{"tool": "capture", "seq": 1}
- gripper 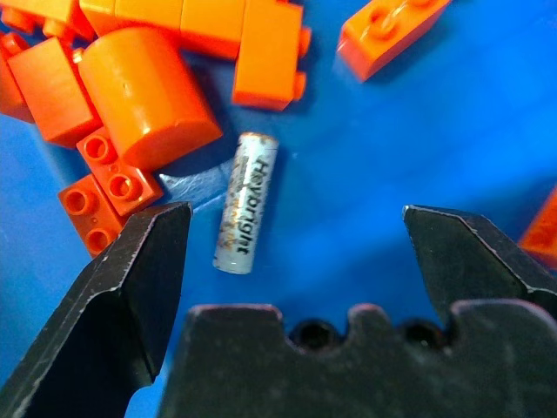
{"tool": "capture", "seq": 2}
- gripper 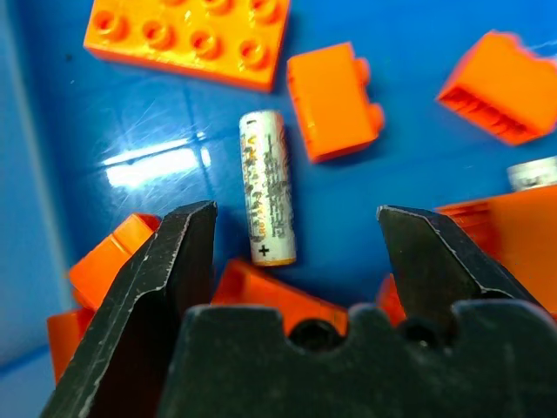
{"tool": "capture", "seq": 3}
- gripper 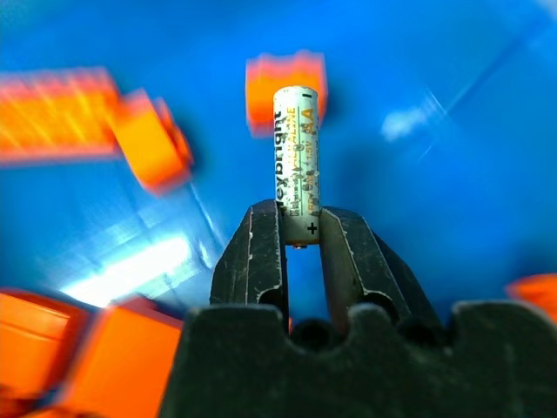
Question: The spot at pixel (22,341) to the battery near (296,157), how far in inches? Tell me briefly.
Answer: Roughly 4.6 inches.

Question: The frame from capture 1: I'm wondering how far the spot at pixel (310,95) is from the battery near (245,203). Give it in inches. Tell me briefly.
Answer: Straight line: 1.8 inches.

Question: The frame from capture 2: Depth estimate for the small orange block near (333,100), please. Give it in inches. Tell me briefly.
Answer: The small orange block near (333,100) sits about 3.9 inches away.

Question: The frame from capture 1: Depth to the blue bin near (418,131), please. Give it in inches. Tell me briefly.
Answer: 4.8 inches from the camera.

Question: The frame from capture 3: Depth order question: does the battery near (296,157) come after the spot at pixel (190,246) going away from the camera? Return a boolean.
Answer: False

